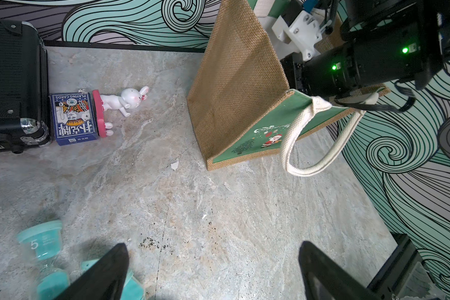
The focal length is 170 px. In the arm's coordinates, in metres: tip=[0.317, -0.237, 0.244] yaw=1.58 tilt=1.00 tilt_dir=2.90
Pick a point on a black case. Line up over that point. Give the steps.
Black case: at (10, 82)
Spot straight below the gripper: (164, 246)
Error right in the image ≈ -0.252 m
Error up in the image ≈ 0.201 m
Image right, in the arm's axes = (cos(yaw), sin(yaw)) = (cos(1.58), sin(1.58)) = (-0.009, 1.000)
Image up, in the arm's axes = (-sin(yaw), cos(yaw)) = (-1.000, -0.009)
Move = error right × image right + error up × image up = -0.252 × (-0.009, 1.000) + 0.201 × (-1.000, -0.009) = (-0.199, -0.254) m
Target = tip + move = (0.317, -0.237) + (-0.199, -0.254) = (0.118, -0.491) m
Length of the move = √((-0.199)² + (-0.254)²) = 0.323 m
Lined up before the move (within 0.02 m)? 0.323 ≥ 0.02, so no
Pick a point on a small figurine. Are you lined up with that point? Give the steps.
Small figurine: at (130, 98)
Spot straight below the gripper: (164, 246)
Error right in the image ≈ -0.100 m
Error up in the image ≈ 0.244 m
Image right, in the arm's axes = (cos(yaw), sin(yaw)) = (cos(1.58), sin(1.58)) = (-0.009, 1.000)
Image up, in the arm's axes = (-sin(yaw), cos(yaw)) = (-1.000, -0.009)
Move = error right × image right + error up × image up = -0.100 × (-0.009, 1.000) + 0.244 × (-1.000, -0.009) = (-0.243, -0.102) m
Target = tip + move = (0.317, -0.237) + (-0.243, -0.102) = (0.074, -0.339) m
Length of the move = √((-0.243)² + (-0.102)²) = 0.264 m
Lined up (within 0.02 m)? 0.264 ≥ 0.02, so no
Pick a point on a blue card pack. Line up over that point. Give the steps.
Blue card pack: at (73, 108)
Spot straight below the gripper: (164, 246)
Error right in the image ≈ -0.188 m
Error up in the image ≈ 0.207 m
Image right, in the arm's axes = (cos(yaw), sin(yaw)) = (cos(1.58), sin(1.58)) = (-0.009, 1.000)
Image up, in the arm's axes = (-sin(yaw), cos(yaw)) = (-1.000, -0.009)
Move = error right × image right + error up × image up = -0.188 × (-0.009, 1.000) + 0.207 × (-1.000, -0.009) = (-0.205, -0.190) m
Target = tip + move = (0.317, -0.237) + (-0.205, -0.190) = (0.112, -0.427) m
Length of the move = √((-0.205)² + (-0.190)²) = 0.280 m
Lined up before the move (within 0.02 m)? 0.280 ≥ 0.02, so no
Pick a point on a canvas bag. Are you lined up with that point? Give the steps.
Canvas bag: at (244, 106)
Spot straight below the gripper: (164, 246)
Error right in the image ≈ 0.075 m
Error up in the image ≈ 0.170 m
Image right, in the arm's axes = (cos(yaw), sin(yaw)) = (cos(1.58), sin(1.58)) = (-0.009, 1.000)
Image up, in the arm's axes = (-sin(yaw), cos(yaw)) = (-1.000, -0.009)
Move = error right × image right + error up × image up = 0.075 × (-0.009, 1.000) + 0.170 × (-1.000, -0.009) = (-0.171, 0.073) m
Target = tip + move = (0.317, -0.237) + (-0.171, 0.073) = (0.146, -0.164) m
Length of the move = √((-0.171)² + 0.073²) = 0.186 m
Lined up (within 0.02 m)? 0.186 ≥ 0.02, so no
